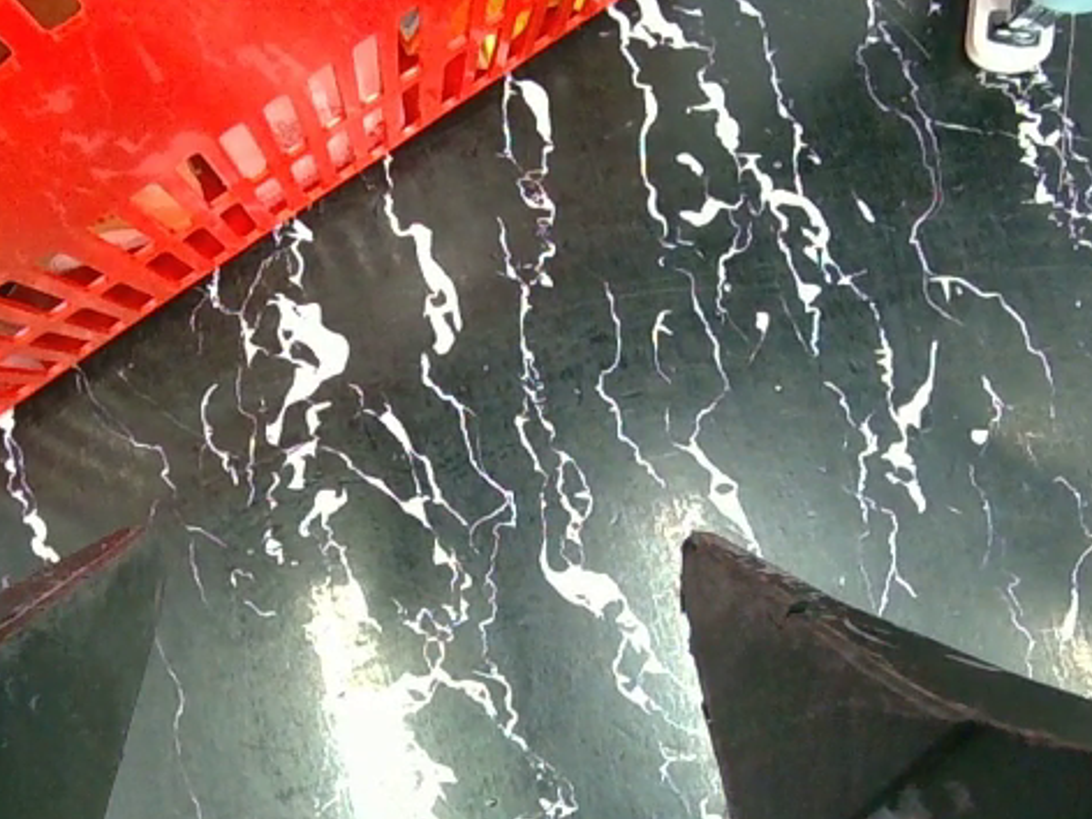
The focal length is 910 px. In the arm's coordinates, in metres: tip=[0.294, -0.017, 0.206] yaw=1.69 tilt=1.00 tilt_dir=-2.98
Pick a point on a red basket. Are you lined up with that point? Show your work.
Red basket: pixel (153, 58)
Going straight down, the gripper lands at: (451, 551)
Offset right in the image ≈ -0.061 m
Offset up in the image ≈ 0.106 m
Image right, in the arm's axes = (cos(yaw), sin(yaw)) = (cos(1.69), sin(1.69)) = (-0.119, 0.993)
Image up, in the arm's axes = (-sin(yaw), cos(yaw)) = (-0.993, -0.119)
Move = offset right * image right + offset up * image up = -0.061 * (-0.119, 0.993) + 0.106 * (-0.993, -0.119) = (-0.098, -0.073) m
New position = tip + move = (0.294, -0.017) + (-0.098, -0.073) = (0.196, -0.090) m
Length of the move = sqrt((-0.098)^2 + (-0.073)^2) = 0.122 m
Lined up (within 0.02 m)? 0.122 >= 0.02, so no
